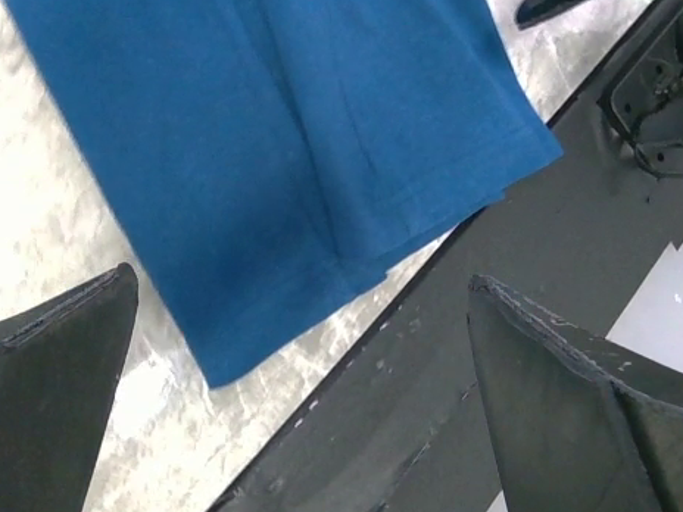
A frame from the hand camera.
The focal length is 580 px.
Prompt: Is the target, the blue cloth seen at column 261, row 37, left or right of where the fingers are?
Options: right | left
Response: left

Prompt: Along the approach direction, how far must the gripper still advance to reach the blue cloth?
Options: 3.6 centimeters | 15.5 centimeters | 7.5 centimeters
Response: 15.5 centimeters

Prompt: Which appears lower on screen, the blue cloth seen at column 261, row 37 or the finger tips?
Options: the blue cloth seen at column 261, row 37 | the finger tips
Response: the finger tips

